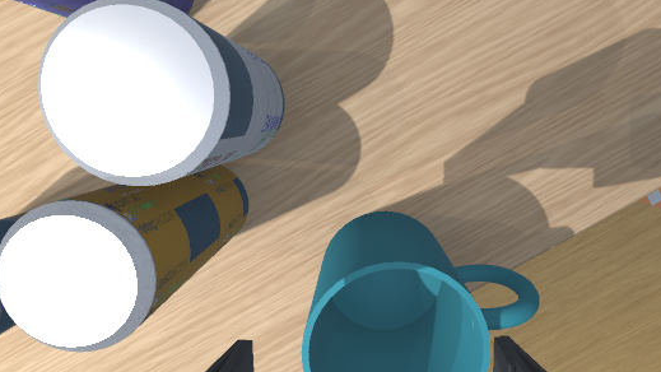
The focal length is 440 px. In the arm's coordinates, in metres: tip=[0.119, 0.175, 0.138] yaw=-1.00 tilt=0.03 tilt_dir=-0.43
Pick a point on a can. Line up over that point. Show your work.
Can: at (113, 256)
Going straight down, the gripper lands at: (366, 234)
Gap right in the picture ≈ -0.084 m
Gap up in the picture ≈ 0.030 m (measured parallel to the ground, though from here the point appears below the landing spot)
Picture right, in the arm's axes = (cos(yaw), sin(yaw)) = (cos(-1.00), sin(-1.00)) = (0.540, -0.841)
Picture up, in the arm's axes = (-sin(yaw), cos(yaw)) = (0.841, 0.540)
Move = gap right * picture right + gap up * picture up = -0.084 * (0.540, -0.841) + 0.030 * (0.841, 0.540) = (-0.020, 0.087) m
Target = tip + move = (0.119, 0.175) + (-0.020, 0.087) = (0.099, 0.262) m
Length of the move = sqrt((-0.020)^2 + 0.087^2) = 0.089 m
Lined up before moving (within 0.02 m)? 0.089 >= 0.02, so no
